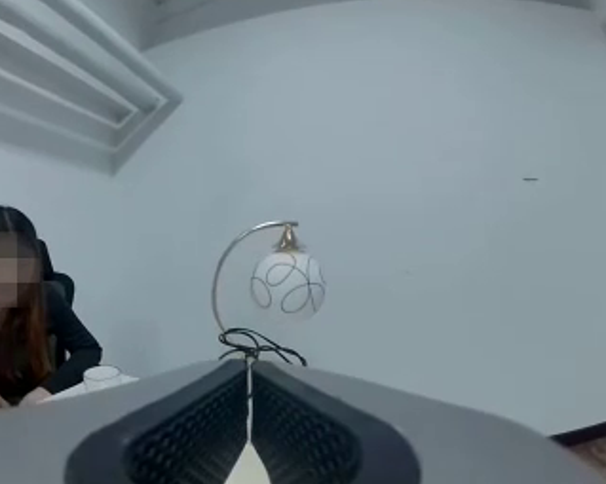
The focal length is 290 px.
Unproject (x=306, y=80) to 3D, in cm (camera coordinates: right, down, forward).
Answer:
(4.2, -83.4, 137.1)

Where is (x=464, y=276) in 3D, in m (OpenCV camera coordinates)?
(0.723, 0.156, 1.242)

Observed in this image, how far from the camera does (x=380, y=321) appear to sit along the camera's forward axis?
128.9 centimetres

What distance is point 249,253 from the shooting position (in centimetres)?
138.8

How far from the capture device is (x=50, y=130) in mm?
1057

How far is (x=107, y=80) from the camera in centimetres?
115.0

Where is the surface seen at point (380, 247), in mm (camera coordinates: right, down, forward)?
(350, 27, 1300)

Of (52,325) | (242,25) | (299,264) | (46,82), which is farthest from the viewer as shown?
(242,25)

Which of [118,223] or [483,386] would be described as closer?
[483,386]

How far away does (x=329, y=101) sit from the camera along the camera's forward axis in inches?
53.14

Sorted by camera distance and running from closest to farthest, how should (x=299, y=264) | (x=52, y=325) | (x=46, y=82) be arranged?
1. (x=299, y=264)
2. (x=52, y=325)
3. (x=46, y=82)

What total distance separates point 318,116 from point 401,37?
0.649 metres

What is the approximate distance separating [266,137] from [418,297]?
3.438ft

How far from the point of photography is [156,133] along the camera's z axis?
1501mm

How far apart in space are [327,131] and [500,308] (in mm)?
1146

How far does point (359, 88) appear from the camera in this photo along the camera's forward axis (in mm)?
1330

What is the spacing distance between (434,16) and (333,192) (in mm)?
1157

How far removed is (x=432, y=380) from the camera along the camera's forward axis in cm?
124.4

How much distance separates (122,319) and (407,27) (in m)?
2.341

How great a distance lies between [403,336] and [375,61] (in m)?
1.337

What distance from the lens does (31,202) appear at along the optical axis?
3.237 feet

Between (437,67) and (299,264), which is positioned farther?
(437,67)

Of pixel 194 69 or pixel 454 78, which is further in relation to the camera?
pixel 194 69
